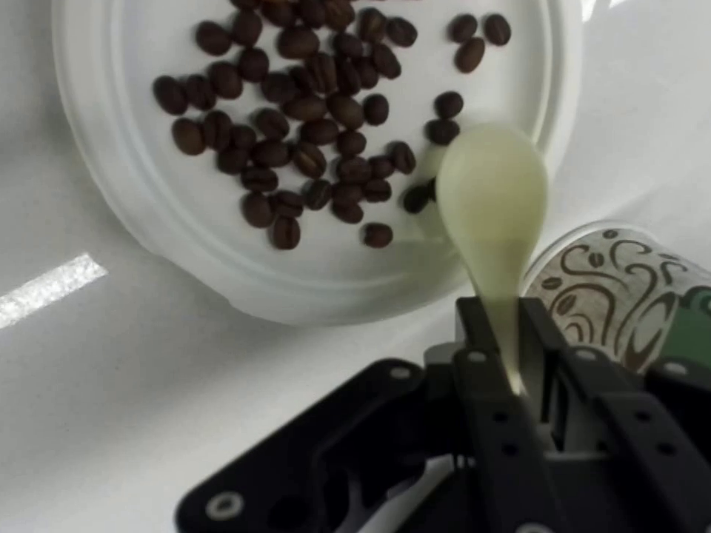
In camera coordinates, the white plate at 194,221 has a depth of 16.6 cm.
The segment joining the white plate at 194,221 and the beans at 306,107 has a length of 4.7 cm.
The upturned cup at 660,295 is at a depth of 17.2 cm.
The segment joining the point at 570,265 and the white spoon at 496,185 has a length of 5.4 cm.
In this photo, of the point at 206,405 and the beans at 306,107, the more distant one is the point at 206,405.
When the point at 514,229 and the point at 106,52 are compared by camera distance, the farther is the point at 514,229.
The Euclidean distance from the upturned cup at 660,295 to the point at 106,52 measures 17.7 cm.
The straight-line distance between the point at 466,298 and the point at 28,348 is 12.9 cm.
